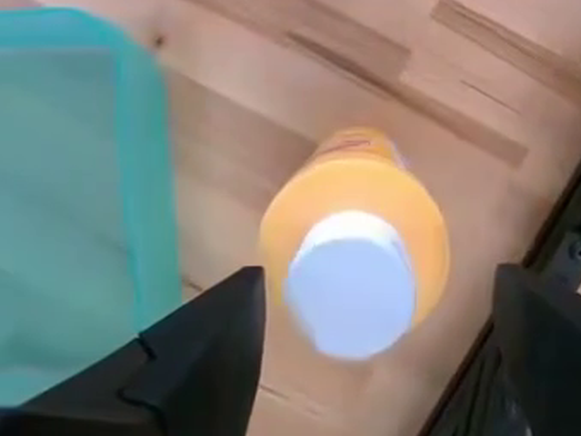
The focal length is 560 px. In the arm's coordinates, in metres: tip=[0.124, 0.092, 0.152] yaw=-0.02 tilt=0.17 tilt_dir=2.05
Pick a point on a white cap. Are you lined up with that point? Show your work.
White cap: pixel (348, 280)
Going straight down, the gripper lands at: (392, 285)
Gap right in the picture ≈ -0.009 m
Gap up in the picture ≈ 0.001 m
Picture right, in the arm's axes = (cos(yaw), sin(yaw)) = (cos(-0.02), sin(-0.02)) = (1.000, -0.020)
Picture up, in the arm's axes = (-sin(yaw), cos(yaw)) = (0.020, 1.000)
Move = gap right * picture right + gap up * picture up = -0.009 * (1.000, -0.020) + 0.001 * (0.020, 1.000) = (-0.009, 0.001) m
Target = tip + move = (0.124, 0.092) + (-0.009, 0.001) = (0.115, 0.093) m
Length of the move = sqrt((-0.009)^2 + 0.001^2) = 0.009 m
Lined up (within 0.02 m)? 0.009 < 0.02, so yes
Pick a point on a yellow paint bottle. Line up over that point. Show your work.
Yellow paint bottle: pixel (352, 229)
Going straight down, the gripper lands at: (392, 285)
Gap right in the picture ≈ -0.009 m
Gap up in the picture ≈ 0.010 m
Picture right, in the arm's axes = (cos(yaw), sin(yaw)) = (cos(-0.02), sin(-0.02)) = (1.000, -0.020)
Picture up, in the arm's axes = (-sin(yaw), cos(yaw)) = (0.020, 1.000)
Move = gap right * picture right + gap up * picture up = -0.009 * (1.000, -0.020) + 0.010 * (0.020, 1.000) = (-0.009, 0.010) m
Target = tip + move = (0.124, 0.092) + (-0.009, 0.010) = (0.115, 0.102) m
Length of the move = sqrt((-0.009)^2 + 0.010^2) = 0.013 m
Lined up to begin with (within 0.02 m)? 0.013 < 0.02, so yes
